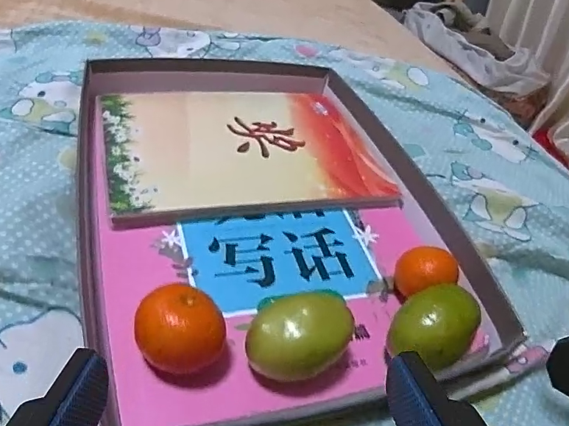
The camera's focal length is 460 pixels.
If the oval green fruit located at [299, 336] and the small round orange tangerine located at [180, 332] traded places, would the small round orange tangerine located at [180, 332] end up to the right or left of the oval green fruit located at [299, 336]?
right
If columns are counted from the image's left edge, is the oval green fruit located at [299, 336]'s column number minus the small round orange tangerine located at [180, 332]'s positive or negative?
positive
